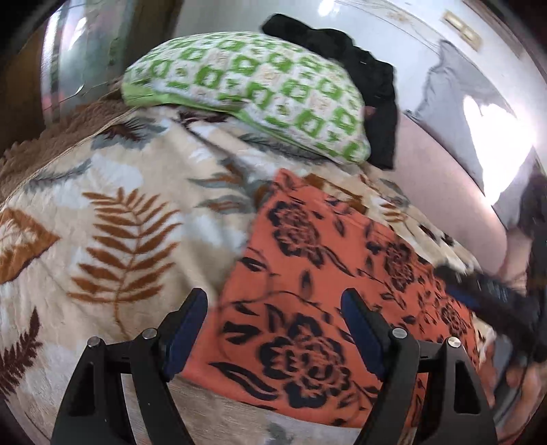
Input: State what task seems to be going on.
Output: handling fabric on a bed
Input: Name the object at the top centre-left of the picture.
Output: a green and white pillow
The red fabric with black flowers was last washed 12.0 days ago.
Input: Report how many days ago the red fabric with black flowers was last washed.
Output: It was last washed 12.0 days ago.
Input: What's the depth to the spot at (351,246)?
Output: 25.0 cm.
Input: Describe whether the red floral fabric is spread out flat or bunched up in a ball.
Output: spread out flat
